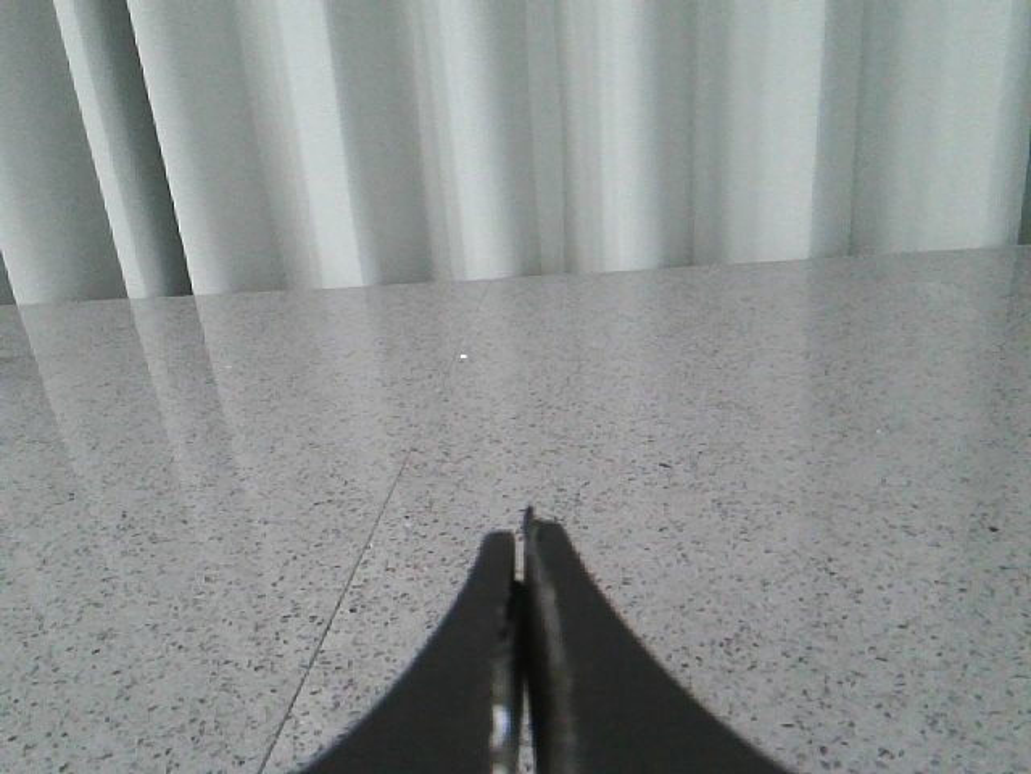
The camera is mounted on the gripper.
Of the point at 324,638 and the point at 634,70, the point at 324,638 is lower.
